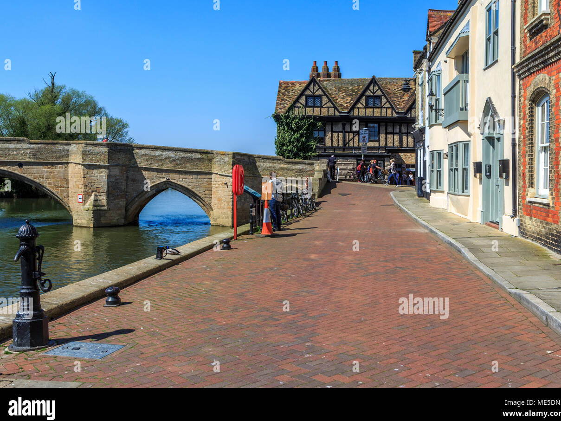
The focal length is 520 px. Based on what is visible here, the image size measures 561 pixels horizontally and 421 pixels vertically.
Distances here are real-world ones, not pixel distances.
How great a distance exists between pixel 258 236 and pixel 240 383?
36.4ft

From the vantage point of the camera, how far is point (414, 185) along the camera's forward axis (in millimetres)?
40055

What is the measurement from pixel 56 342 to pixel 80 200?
28438mm

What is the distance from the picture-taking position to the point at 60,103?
5503cm

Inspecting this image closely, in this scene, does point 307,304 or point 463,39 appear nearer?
point 307,304

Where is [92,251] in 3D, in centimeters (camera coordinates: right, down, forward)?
(-811, 178, 2261)

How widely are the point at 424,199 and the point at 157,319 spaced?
2178cm

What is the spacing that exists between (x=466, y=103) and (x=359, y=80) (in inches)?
1348

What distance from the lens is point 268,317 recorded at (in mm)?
6514

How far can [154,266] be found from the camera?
31.9ft

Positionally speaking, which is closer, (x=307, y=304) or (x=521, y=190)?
(x=307, y=304)

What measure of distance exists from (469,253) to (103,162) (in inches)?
1030

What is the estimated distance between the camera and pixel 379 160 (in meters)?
47.5

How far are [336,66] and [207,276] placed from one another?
48967 mm

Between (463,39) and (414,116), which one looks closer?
(463,39)

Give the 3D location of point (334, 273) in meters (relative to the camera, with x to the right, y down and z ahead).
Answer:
(0.96, 1.13, 9.33)

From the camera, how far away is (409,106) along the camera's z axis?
46778 millimetres

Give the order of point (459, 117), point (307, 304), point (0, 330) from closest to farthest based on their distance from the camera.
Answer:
point (0, 330) < point (307, 304) < point (459, 117)

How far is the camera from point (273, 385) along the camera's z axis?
435cm

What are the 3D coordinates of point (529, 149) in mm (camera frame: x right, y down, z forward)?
(5393, -1325, 11210)

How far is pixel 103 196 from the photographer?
32.0 metres

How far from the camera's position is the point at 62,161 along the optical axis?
3246 cm

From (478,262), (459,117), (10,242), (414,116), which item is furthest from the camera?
(414,116)
